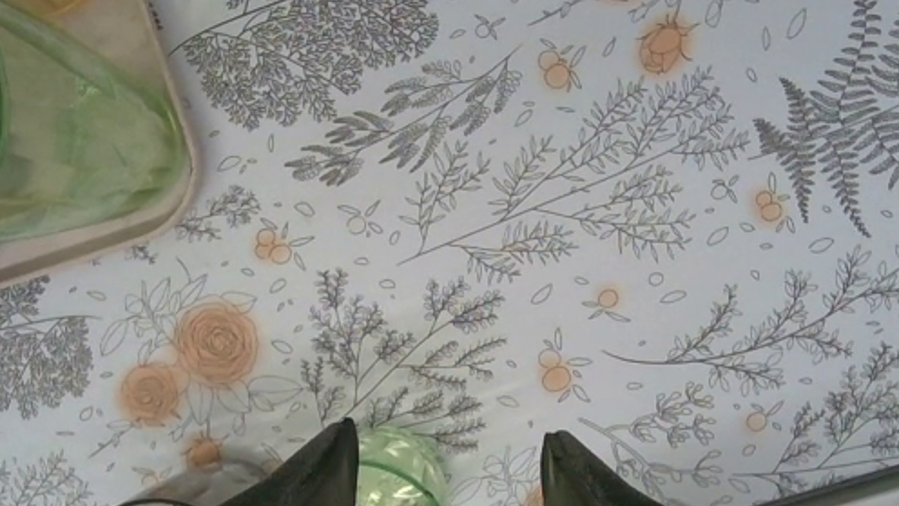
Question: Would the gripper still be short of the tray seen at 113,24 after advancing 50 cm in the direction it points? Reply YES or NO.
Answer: NO

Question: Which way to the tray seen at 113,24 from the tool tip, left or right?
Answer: left

